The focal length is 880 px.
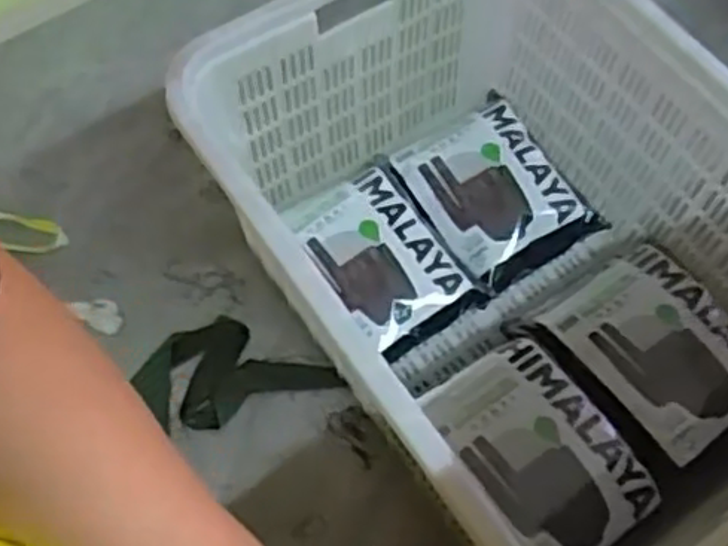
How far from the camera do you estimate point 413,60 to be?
132.9cm

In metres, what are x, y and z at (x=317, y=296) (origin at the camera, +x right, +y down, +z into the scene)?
(-0.049, 0.025, 0.931)

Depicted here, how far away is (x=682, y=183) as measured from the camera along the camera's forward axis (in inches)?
47.32

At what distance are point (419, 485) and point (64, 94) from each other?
959 millimetres

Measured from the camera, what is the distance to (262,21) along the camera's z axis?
1102 mm

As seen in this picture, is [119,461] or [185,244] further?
[185,244]

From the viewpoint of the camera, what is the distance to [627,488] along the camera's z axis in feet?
3.52

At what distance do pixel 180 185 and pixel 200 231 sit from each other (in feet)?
0.28

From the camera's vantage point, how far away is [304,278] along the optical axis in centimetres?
92.7

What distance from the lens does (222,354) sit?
51.25 inches

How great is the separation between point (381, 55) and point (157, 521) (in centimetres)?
104.9

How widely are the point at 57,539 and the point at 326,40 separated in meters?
0.95

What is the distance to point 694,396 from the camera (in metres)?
1.17

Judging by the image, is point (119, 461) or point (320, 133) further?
point (320, 133)

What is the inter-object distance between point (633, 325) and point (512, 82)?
0.43m

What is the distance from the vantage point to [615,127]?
1262 millimetres

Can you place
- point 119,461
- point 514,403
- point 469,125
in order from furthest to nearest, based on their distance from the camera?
1. point 469,125
2. point 514,403
3. point 119,461

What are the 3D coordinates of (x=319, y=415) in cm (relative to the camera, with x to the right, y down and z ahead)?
(-6.4, 20.4, 126.9)

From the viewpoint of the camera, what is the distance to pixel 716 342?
117.6 cm

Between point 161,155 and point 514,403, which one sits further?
point 161,155

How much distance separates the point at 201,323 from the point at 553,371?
526 mm

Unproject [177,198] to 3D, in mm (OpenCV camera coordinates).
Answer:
(-311, -124, 1476)

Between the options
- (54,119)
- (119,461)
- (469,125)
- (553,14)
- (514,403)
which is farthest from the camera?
(54,119)
